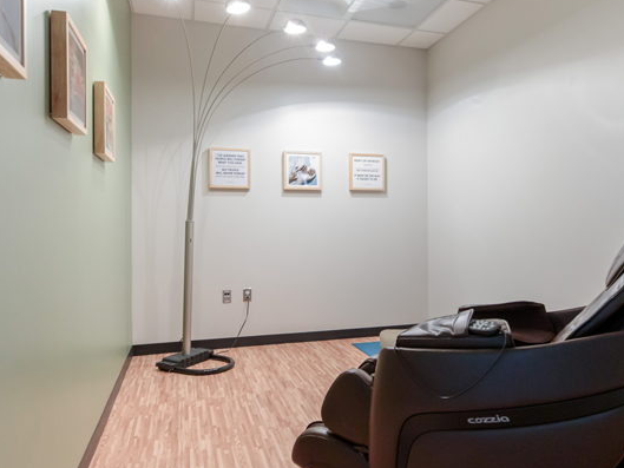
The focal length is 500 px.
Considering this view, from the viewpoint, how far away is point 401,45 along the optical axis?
14.7 ft

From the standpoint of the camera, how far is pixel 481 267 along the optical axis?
3616 mm

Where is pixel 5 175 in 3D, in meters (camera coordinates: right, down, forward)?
(-0.65, -0.12, 1.17)

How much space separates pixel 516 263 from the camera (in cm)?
319

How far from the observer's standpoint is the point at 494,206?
3457 mm

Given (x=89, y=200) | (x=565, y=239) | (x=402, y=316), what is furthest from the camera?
(x=402, y=316)

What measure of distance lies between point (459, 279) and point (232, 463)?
2502 millimetres

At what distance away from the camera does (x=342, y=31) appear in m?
4.19

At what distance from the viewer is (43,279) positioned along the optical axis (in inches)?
56.5

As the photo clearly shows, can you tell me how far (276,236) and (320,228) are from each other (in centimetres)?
37

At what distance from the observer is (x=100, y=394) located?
2405mm

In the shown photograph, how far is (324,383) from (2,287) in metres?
2.19

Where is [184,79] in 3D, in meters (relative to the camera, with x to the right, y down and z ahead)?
(-0.95, -1.19, 4.07)

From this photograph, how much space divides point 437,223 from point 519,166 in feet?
4.03

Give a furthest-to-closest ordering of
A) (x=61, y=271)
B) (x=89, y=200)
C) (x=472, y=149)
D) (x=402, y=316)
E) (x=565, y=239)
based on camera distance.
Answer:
(x=402, y=316) → (x=472, y=149) → (x=565, y=239) → (x=89, y=200) → (x=61, y=271)

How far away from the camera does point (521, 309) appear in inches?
75.8

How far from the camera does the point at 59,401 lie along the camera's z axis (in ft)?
5.24

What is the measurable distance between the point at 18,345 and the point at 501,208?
2961 mm

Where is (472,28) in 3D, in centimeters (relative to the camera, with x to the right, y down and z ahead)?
(125, -159, 380)

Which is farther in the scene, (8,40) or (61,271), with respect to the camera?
(61,271)

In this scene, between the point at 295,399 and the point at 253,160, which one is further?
the point at 253,160

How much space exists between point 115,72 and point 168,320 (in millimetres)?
1854

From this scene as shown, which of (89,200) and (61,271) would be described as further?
(89,200)
